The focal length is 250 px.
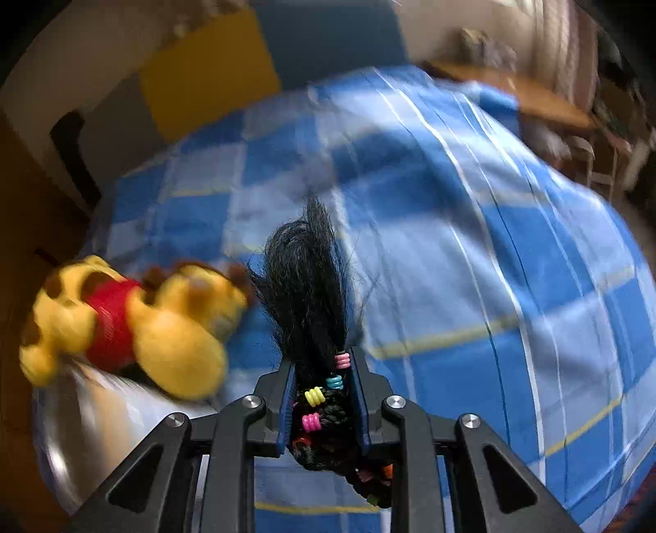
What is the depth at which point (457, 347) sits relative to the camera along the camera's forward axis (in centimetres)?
22.1

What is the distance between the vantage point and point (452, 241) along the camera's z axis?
0.269m

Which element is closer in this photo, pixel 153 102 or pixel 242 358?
pixel 242 358

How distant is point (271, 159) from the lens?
420 mm

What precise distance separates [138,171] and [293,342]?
643 millimetres

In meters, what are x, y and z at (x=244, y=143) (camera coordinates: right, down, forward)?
(-0.170, -0.315, 0.471)

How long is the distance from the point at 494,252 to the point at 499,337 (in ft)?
0.341

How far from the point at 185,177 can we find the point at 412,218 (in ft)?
1.438

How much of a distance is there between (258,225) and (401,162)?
0.746 ft

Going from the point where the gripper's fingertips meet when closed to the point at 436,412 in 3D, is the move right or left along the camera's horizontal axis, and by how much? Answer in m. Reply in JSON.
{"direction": "right", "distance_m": 0.106}

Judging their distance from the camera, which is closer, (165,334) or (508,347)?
(165,334)

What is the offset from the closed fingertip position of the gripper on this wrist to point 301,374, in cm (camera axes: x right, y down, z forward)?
(-1.0, 0.2, -2.4)

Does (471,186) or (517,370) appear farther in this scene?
(471,186)

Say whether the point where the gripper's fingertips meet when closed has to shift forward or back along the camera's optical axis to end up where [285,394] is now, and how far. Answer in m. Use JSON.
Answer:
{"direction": "back", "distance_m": 0.043}

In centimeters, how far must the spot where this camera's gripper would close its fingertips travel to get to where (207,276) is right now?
14.6

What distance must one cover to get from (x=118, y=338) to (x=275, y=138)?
44.6 cm

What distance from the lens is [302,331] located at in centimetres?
10.2

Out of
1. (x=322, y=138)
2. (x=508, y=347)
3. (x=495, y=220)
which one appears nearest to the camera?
(x=508, y=347)

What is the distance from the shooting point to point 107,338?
15.7cm

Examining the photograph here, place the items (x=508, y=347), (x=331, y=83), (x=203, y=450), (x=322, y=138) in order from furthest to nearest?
(x=331, y=83) > (x=322, y=138) > (x=508, y=347) > (x=203, y=450)

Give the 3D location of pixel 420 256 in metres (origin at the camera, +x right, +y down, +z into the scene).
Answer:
(0.112, -0.035, 0.273)

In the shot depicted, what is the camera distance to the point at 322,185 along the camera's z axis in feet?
1.180

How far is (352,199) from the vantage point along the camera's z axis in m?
0.332

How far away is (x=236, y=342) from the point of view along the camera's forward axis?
27.3 centimetres

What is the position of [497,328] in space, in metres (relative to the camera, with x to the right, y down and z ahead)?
(0.184, 0.044, 0.216)

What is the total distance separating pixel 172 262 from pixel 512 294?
0.469 metres

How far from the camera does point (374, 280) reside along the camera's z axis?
27.3 cm
